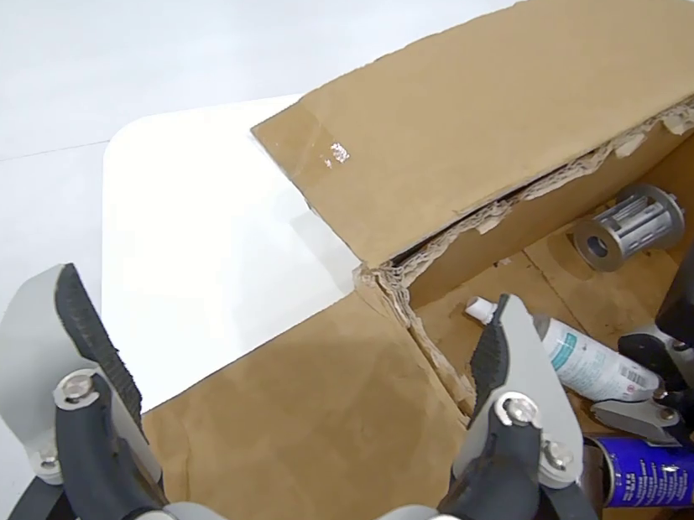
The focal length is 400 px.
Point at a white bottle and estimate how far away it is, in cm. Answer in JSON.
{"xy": [589, 367], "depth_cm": 26.8}
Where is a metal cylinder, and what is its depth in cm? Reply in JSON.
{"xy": [644, 216], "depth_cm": 29.1}
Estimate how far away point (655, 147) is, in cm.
25.2
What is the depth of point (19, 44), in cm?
142.0
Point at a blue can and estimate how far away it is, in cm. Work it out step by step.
Location: (641, 475)
Edges: (665, 506), (666, 445)
Apparent span = √((666 − 665)² + (506 − 445)²) = 61 px
Real span ≈ 3.7 cm
Distance from the camera = focal length × real span ÷ apparent span = 400 × 3.7 ÷ 61 = 24.3 cm
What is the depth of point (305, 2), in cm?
144.7
